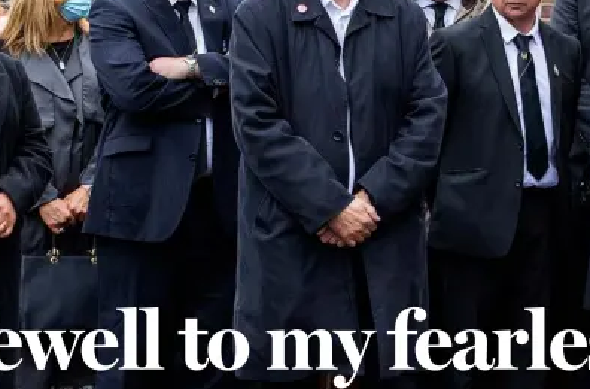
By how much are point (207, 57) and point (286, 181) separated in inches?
37.0

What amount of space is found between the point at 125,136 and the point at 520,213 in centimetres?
144

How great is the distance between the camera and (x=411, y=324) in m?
5.89

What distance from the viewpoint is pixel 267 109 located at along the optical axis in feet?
19.2

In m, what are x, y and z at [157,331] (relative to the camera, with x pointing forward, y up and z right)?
(6.68, -0.47, -0.47)

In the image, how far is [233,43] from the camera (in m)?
5.97

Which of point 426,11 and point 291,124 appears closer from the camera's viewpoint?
point 291,124

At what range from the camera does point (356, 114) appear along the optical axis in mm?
5877

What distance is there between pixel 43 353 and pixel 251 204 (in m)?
1.60

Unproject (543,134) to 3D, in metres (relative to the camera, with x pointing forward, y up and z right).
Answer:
(6.87, 0.21, 0.89)

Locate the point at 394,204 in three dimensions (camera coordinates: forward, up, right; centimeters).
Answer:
(579, -3, 30)

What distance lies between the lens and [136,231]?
6571 millimetres

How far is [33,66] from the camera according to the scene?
23.8 feet

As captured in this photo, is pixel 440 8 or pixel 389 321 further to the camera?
pixel 440 8

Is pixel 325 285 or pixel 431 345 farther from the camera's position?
pixel 431 345

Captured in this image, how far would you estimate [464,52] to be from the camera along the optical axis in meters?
6.86

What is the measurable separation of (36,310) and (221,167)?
1.07 meters

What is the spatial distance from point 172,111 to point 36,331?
112cm

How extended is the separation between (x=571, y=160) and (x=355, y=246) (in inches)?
60.3

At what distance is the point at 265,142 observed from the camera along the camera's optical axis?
5.79 m

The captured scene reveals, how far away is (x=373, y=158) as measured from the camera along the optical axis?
589 cm
